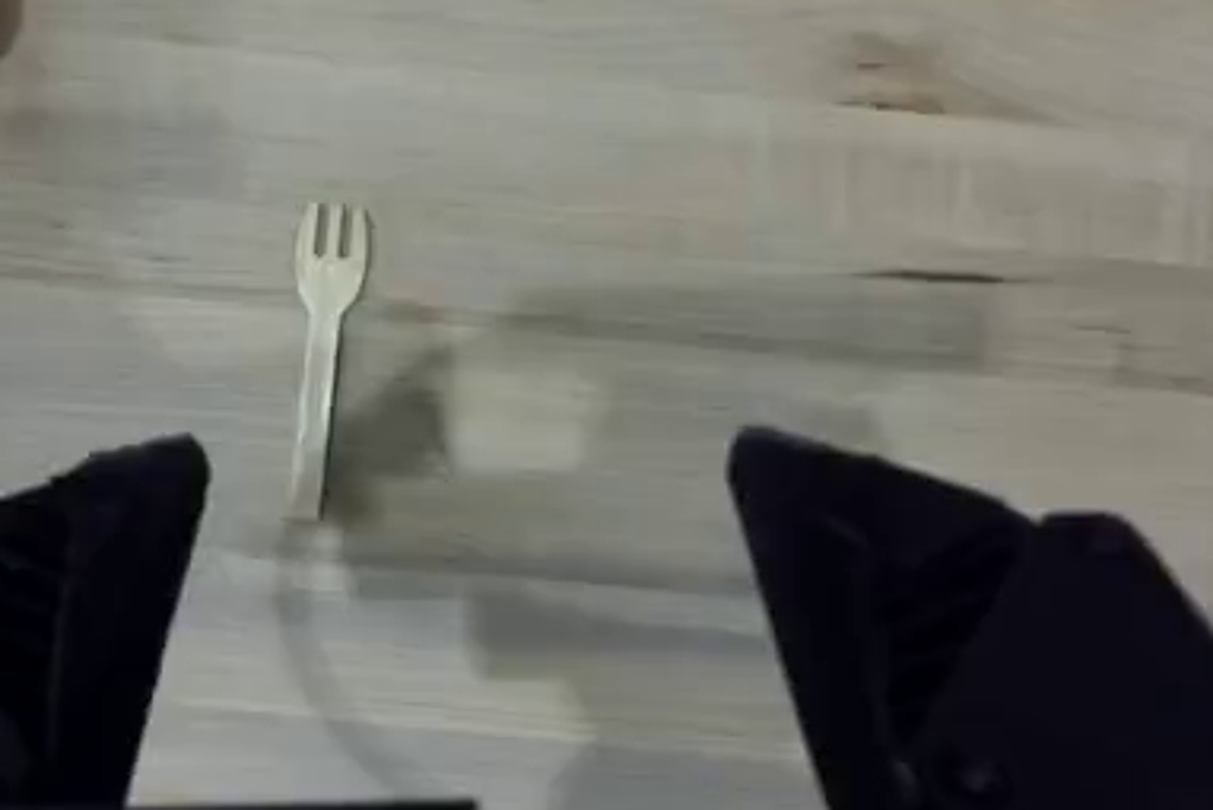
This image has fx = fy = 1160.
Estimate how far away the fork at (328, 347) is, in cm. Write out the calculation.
Actual size: about 9.7 cm
Opposite edges: (325, 478), (333, 205)
Size in pixels = sqrt((333 - 325)^2 + (478 - 205)^2) = 273 px
Depth = focal length * actual size / size in pixels = 1160 * 9.7 / 273 = 41.2 cm
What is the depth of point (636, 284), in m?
0.414
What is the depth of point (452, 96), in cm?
41.4
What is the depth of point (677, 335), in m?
0.414
